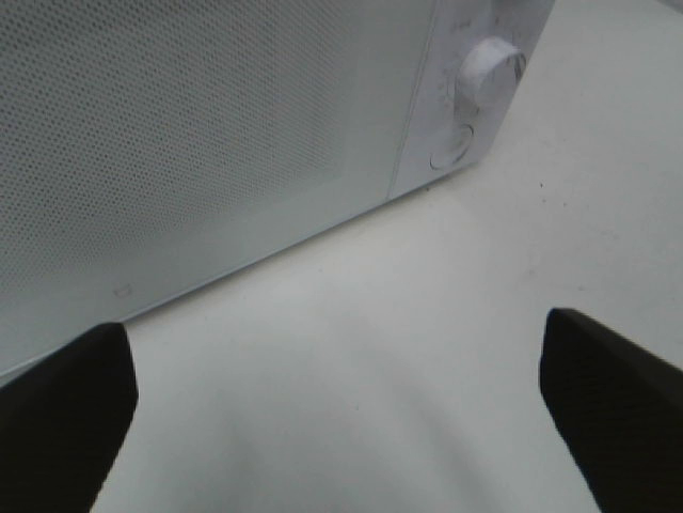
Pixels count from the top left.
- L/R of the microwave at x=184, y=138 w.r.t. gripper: left
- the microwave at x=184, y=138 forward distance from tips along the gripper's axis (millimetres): 127
